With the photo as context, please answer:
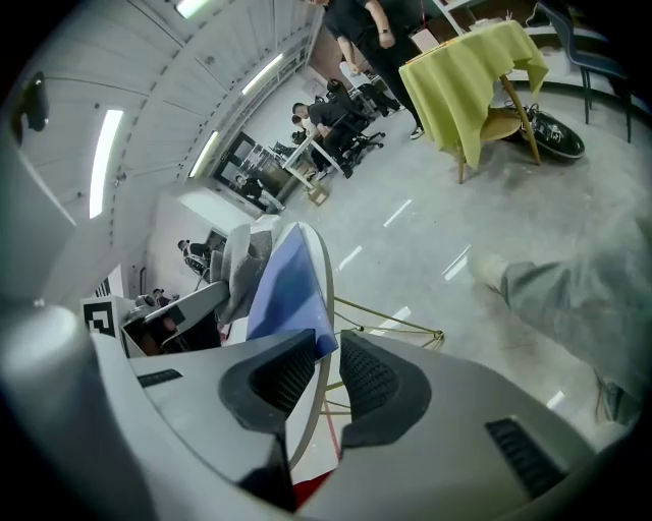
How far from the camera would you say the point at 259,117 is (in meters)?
3.379

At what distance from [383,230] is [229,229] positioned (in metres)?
3.354

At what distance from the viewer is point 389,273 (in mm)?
861

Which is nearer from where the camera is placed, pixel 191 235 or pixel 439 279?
pixel 439 279

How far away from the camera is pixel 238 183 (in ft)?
13.863

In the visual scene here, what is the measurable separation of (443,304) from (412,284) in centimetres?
18.9

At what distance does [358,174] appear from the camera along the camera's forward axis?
178.9 centimetres

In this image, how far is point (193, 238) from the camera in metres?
2.824

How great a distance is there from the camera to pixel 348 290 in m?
1.028

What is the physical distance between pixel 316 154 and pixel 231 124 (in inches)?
112.17

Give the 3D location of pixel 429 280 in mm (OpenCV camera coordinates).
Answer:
(492, 126, 670)

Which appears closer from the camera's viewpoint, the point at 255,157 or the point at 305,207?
the point at 305,207

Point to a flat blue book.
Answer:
[290,281]

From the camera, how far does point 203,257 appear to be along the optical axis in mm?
2281

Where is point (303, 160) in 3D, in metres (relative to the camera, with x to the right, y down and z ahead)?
(-0.566, -2.101, 3.101)

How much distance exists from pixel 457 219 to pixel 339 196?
4.612ft

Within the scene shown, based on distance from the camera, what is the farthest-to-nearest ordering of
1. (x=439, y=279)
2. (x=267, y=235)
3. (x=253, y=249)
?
(x=439, y=279) > (x=267, y=235) > (x=253, y=249)

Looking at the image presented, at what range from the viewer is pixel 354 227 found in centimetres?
133.2
